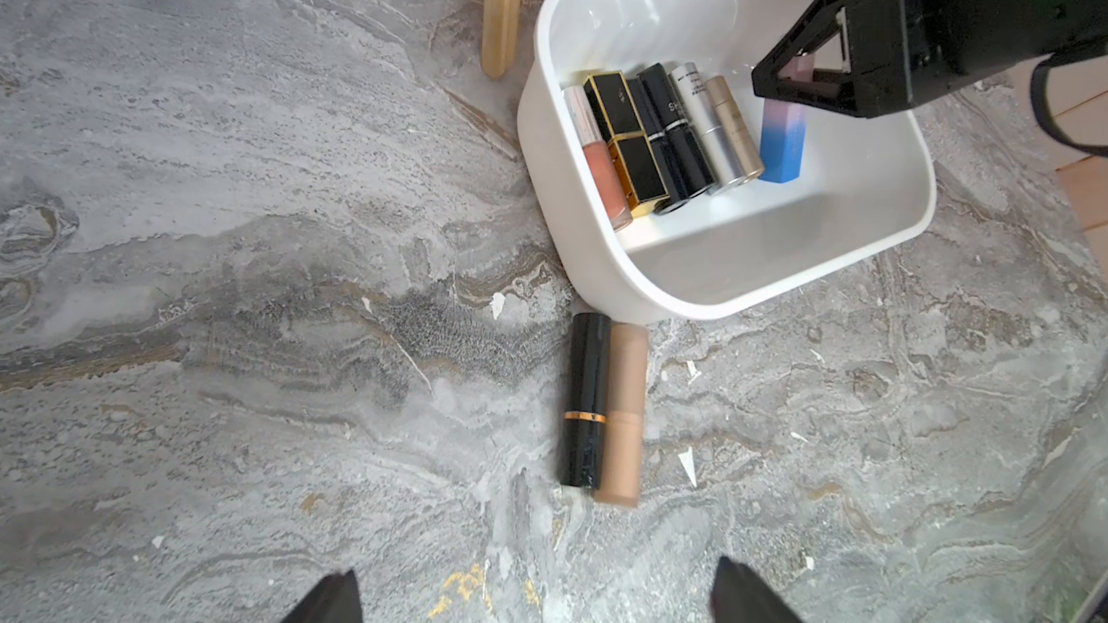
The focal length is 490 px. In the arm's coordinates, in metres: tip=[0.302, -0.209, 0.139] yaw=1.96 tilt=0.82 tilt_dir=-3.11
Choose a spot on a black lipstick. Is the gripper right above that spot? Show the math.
Black lipstick: pixel (585, 400)
Spot straight below the gripper: (431, 521)
Gap right in the image ≈ 0.065 m
Gap up in the image ≈ 0.049 m
Image right, in the arm's axes = (cos(yaw), sin(yaw)) = (cos(1.96), sin(1.96)) = (-0.379, 0.925)
Image up, in the arm's axes = (-sin(yaw), cos(yaw)) = (-0.925, -0.379)
Move = gap right × image right + gap up × image up = 0.065 × (-0.379, 0.925) + 0.049 × (-0.925, -0.379) = (-0.070, 0.042) m
Target = tip + move = (0.302, -0.209) + (-0.070, 0.042) = (0.232, -0.167) m
Length of the move = √((-0.070)² + 0.042²) = 0.082 m
Lined up (within 0.02 m)? 0.082 ≥ 0.02, so no
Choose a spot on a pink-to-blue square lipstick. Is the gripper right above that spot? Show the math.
Pink-to-blue square lipstick: pixel (782, 140)
Spot straight below the gripper: (431, 521)
Gap right in the image ≈ 0.189 m
Gap up in the image ≈ 0.196 m
Image right, in the arm's axes = (cos(yaw), sin(yaw)) = (cos(1.96), sin(1.96)) = (-0.379, 0.925)
Image up, in the arm's axes = (-sin(yaw), cos(yaw)) = (-0.925, -0.379)
Move = gap right × image right + gap up × image up = 0.189 × (-0.379, 0.925) + 0.196 × (-0.925, -0.379) = (-0.253, 0.101) m
Target = tip + move = (0.302, -0.209) + (-0.253, 0.101) = (0.049, -0.108) m
Length of the move = √((-0.253)² + 0.101²) = 0.272 m
Lined up (within 0.02 m)? 0.272 ≥ 0.02, so no
